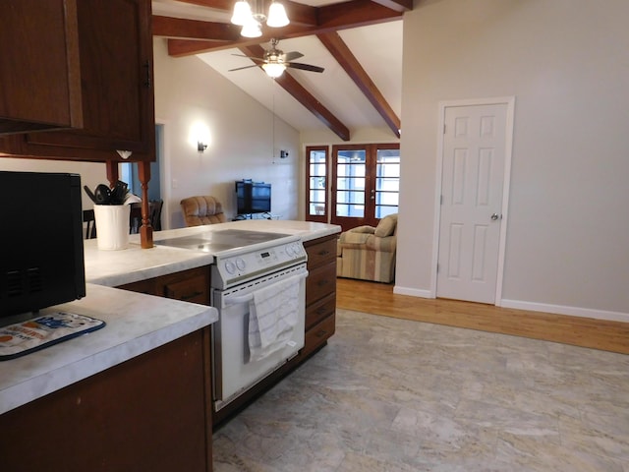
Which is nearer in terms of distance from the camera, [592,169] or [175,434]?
[175,434]

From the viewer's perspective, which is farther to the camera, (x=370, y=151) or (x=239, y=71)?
(x=370, y=151)

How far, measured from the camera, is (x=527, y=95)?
409 cm

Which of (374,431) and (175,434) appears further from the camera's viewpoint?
(374,431)

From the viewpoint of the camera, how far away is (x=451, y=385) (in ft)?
8.77

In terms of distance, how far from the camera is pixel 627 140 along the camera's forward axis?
150 inches

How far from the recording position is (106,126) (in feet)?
5.51

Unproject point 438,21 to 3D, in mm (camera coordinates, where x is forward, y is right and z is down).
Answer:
(4375, 1285, -2220)

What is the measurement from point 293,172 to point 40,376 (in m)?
9.27

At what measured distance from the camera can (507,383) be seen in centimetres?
272

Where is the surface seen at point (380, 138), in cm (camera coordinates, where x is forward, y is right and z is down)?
(919, 144, -212)

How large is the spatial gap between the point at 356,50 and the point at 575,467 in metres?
5.94

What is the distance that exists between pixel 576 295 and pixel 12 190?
14.9ft

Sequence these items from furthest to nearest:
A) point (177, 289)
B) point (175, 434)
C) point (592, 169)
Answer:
point (592, 169), point (177, 289), point (175, 434)

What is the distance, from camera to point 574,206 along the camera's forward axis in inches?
159

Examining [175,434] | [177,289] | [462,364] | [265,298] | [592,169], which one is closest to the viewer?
[175,434]

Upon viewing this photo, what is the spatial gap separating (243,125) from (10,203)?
7.52m

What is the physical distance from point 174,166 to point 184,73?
150cm

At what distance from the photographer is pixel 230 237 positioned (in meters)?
2.62

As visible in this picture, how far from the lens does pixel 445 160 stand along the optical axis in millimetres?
4492

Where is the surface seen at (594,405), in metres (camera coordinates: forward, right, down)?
(2.45, 1.62, 0.98)

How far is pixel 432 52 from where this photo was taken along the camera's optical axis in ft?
14.5

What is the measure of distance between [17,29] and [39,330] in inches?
24.8
